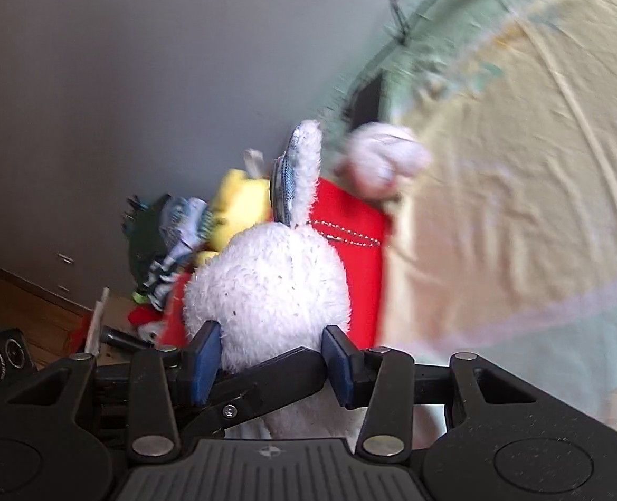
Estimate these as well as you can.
**Question:** Depth of the point at (257, 93) from the viewer? I need it in cm. No need to be exact.
**Answer:** 78 centimeters.

**Question:** the point at (127, 343) further from lens than the point at (531, 404)
**Answer:** Yep.

**Question:** What's the 3D distance the point at (127, 343) to the point at (259, 192)? I need it in cm. No need to be exact.
**Answer:** 101 centimeters.

